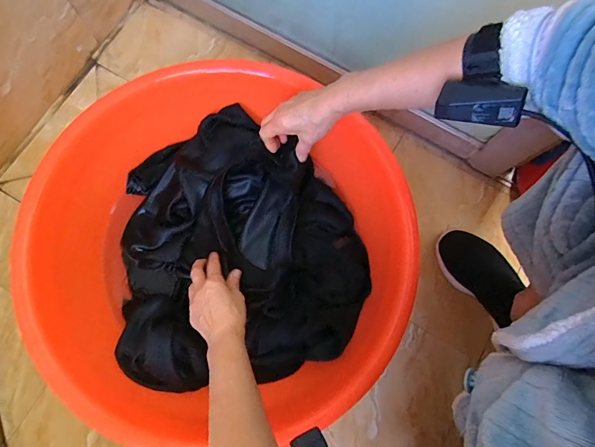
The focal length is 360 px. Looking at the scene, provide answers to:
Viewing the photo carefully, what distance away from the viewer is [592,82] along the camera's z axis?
0.243 metres

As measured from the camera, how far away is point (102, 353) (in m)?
0.501

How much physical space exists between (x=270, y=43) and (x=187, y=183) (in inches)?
12.96

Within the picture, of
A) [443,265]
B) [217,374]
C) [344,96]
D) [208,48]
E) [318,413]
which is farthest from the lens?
[208,48]

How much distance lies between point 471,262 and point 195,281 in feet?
1.533

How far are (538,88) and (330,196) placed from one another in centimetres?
35.2

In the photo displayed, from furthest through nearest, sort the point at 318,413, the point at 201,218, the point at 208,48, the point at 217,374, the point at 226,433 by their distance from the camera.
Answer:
1. the point at 208,48
2. the point at 201,218
3. the point at 318,413
4. the point at 217,374
5. the point at 226,433

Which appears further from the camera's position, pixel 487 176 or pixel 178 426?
pixel 487 176

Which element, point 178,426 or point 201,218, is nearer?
point 178,426

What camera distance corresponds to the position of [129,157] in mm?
595

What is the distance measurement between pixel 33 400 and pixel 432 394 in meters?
0.664

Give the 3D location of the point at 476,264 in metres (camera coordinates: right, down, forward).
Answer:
(0.315, 0.072, 0.629)

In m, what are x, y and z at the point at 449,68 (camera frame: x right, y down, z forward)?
(0.149, -0.151, 0.351)

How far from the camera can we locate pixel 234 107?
0.577 m

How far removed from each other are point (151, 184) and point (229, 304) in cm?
29.5

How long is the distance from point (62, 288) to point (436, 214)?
0.622 meters

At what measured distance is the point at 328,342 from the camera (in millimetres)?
505

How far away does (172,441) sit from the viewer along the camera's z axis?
43.1 centimetres

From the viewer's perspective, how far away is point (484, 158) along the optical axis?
25.68 inches

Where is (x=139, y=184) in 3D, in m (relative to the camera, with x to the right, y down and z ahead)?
(-0.271, -0.067, 0.615)

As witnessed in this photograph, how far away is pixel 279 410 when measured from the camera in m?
0.507

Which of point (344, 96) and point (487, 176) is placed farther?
point (487, 176)

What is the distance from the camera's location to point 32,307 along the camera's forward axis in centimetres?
46.2
